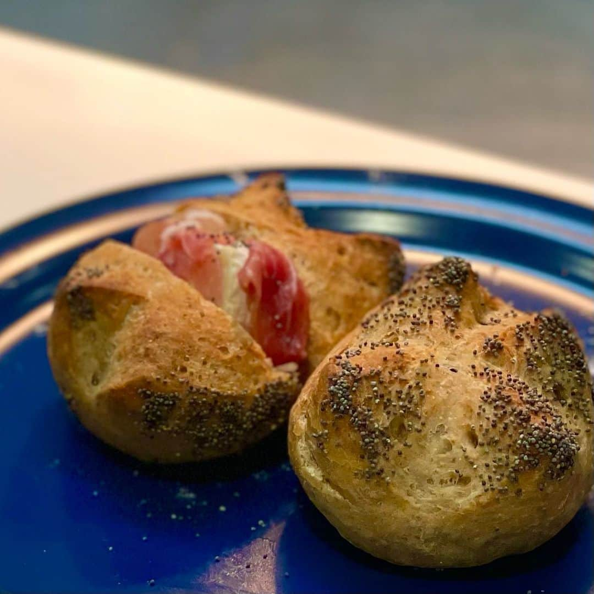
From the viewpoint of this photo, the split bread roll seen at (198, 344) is 13.1 in away.
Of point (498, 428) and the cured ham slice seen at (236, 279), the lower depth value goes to point (498, 428).
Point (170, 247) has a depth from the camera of 14.1 in.
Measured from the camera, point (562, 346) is 12.6 in away.
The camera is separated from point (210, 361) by 13.1 in.
